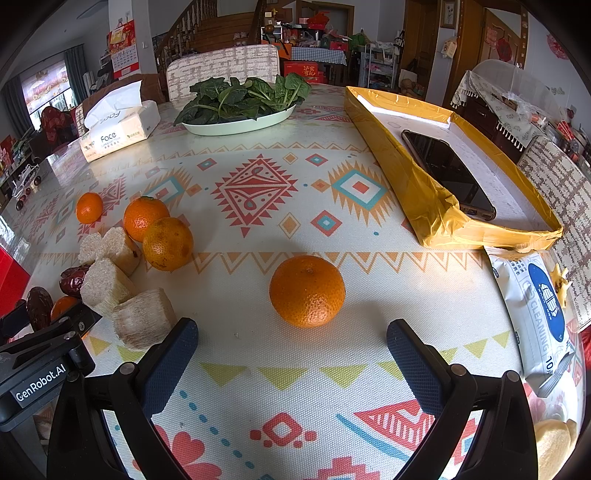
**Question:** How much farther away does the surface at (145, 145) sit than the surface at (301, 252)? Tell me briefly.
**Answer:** The surface at (145, 145) is farther by 4.7 inches.

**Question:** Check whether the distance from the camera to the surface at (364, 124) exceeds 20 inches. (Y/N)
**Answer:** N.

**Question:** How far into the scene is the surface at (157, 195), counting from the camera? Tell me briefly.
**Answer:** I'd say 7.3 inches.

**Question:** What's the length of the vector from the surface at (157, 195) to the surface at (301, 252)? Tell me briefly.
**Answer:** Around 6.0 inches.

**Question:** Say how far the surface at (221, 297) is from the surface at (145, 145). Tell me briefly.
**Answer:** About 11.8 inches.

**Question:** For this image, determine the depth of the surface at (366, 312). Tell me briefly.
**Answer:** Somewhere near 4.7 inches.

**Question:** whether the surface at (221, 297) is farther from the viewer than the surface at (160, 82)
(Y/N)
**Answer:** N.

